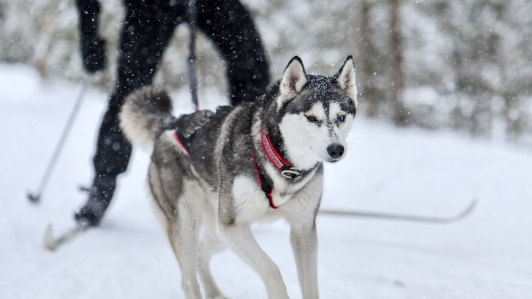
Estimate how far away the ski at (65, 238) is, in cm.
399.8
